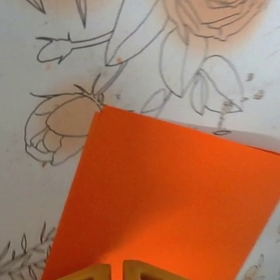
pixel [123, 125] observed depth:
8 centimetres
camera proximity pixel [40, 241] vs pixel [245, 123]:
pixel [40, 241]
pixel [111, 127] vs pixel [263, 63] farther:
pixel [263, 63]
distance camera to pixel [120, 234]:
10 centimetres
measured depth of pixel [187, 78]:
9 centimetres
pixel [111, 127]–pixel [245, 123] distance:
5 centimetres
